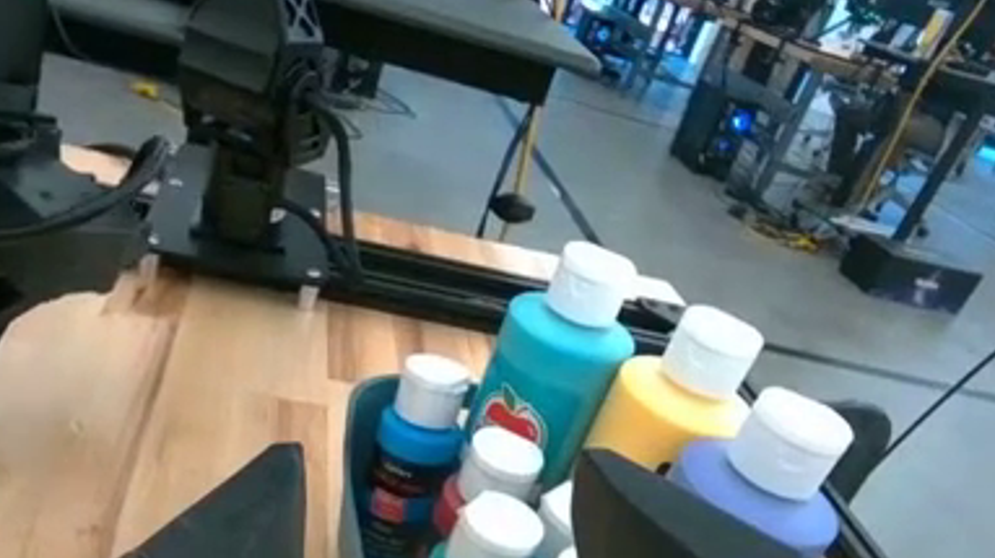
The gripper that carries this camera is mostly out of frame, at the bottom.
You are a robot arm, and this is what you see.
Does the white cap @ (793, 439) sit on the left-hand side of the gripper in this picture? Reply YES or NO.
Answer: NO
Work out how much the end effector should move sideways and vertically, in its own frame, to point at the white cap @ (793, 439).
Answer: right by 107mm, then down by 39mm
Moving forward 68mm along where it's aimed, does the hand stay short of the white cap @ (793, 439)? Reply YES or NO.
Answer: YES
